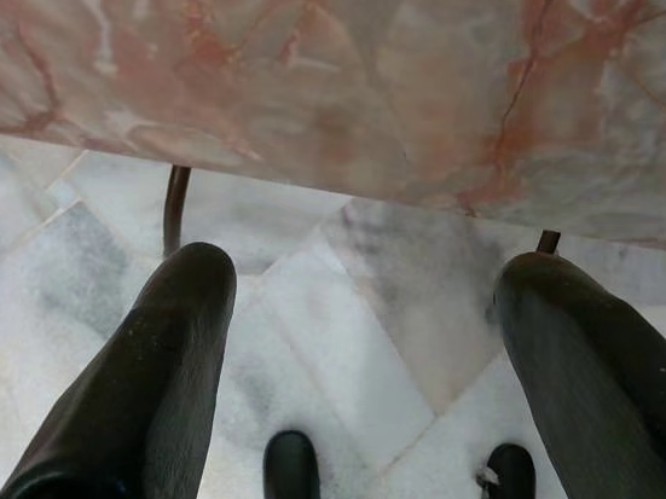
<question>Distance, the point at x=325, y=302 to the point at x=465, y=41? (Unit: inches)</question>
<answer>18.0 inches.</answer>
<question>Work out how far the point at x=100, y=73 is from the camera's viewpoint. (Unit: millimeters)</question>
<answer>336 millimeters.</answer>
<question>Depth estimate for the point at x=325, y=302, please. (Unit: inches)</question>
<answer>26.8 inches.</answer>
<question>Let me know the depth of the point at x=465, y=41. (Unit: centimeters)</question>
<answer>27.2 centimeters.</answer>
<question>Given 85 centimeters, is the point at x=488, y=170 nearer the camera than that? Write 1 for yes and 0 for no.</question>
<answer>1</answer>
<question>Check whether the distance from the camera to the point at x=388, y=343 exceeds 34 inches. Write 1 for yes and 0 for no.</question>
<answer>0</answer>
